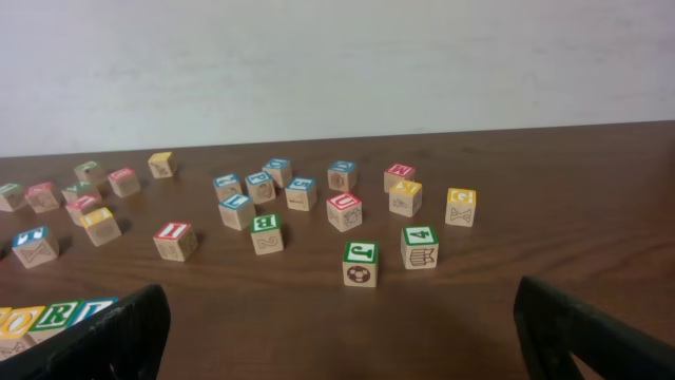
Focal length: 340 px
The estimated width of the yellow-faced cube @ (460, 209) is three centimetres.
